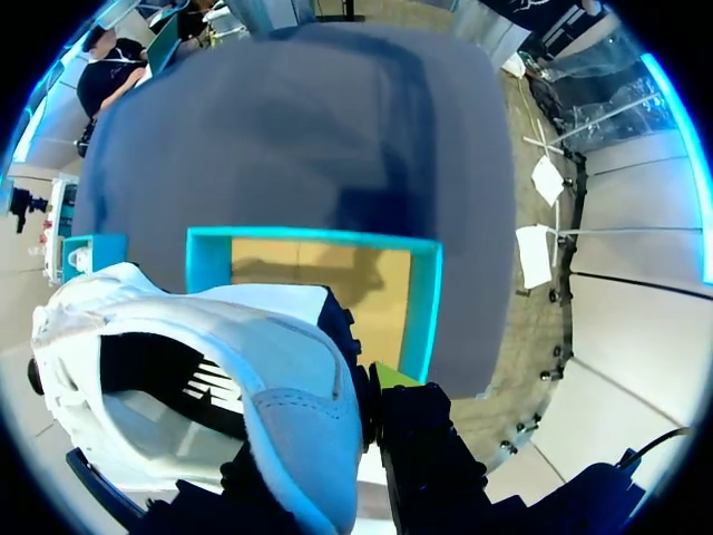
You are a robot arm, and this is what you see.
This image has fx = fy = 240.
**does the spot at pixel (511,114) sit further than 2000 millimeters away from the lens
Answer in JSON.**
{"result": false}

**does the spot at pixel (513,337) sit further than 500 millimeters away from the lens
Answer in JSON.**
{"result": true}

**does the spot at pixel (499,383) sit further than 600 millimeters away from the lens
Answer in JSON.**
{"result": true}

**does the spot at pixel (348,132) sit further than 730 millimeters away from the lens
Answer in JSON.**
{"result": false}

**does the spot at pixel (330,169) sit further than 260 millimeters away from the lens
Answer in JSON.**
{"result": true}

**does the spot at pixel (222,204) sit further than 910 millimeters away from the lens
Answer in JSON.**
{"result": false}

